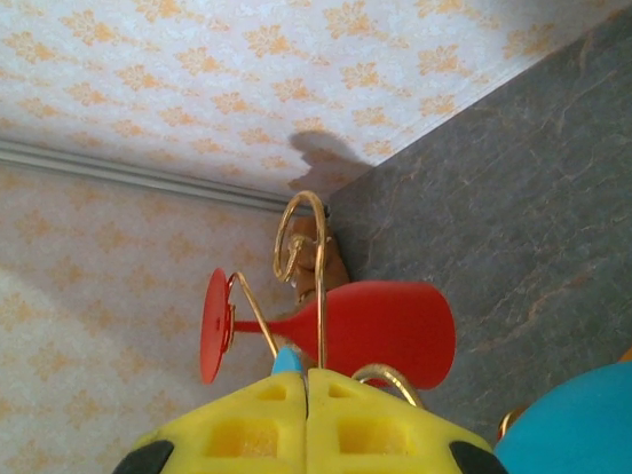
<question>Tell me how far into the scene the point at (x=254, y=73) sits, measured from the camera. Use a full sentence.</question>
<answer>The point at (x=254, y=73) appears at a camera distance of 21.8 inches.</answer>
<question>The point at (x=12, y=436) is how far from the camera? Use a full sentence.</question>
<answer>Looking through the camera, the point at (x=12, y=436) is about 26.2 inches away.</answer>
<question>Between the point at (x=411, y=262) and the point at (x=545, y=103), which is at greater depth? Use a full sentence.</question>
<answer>From the camera's viewpoint, the farther of the point at (x=411, y=262) and the point at (x=545, y=103) is the point at (x=411, y=262).</answer>
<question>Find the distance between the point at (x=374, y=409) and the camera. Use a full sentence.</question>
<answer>By my estimate, the point at (x=374, y=409) is 2.9 inches from the camera.</answer>
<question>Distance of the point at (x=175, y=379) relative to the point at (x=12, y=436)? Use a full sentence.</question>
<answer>A straight line from the point at (x=12, y=436) to the point at (x=175, y=379) would be 9.7 inches long.</answer>
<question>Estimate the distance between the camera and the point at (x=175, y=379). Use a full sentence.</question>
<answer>The depth at the point at (x=175, y=379) is 31.0 inches.</answer>
